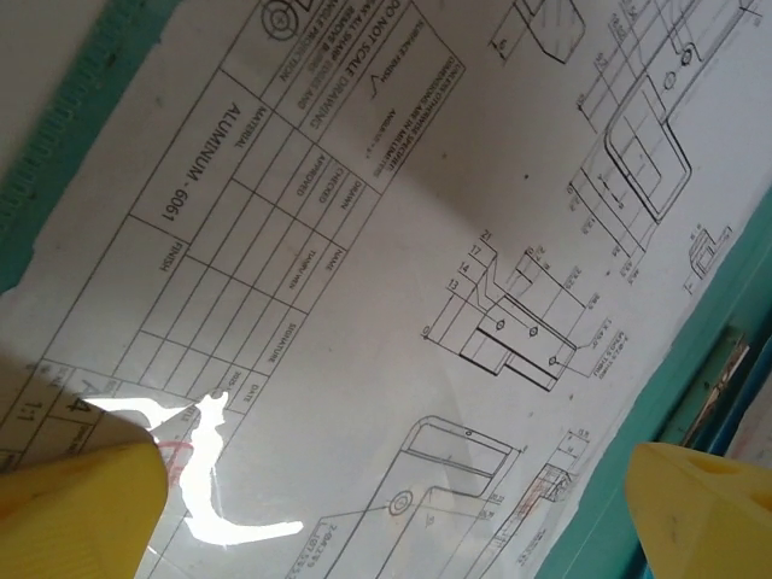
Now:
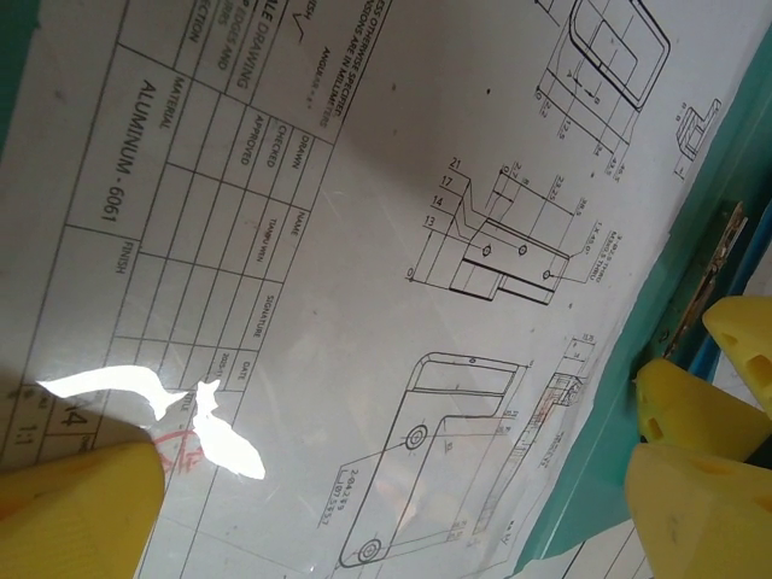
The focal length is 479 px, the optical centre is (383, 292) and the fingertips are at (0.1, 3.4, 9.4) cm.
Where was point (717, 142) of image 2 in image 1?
[725, 267]
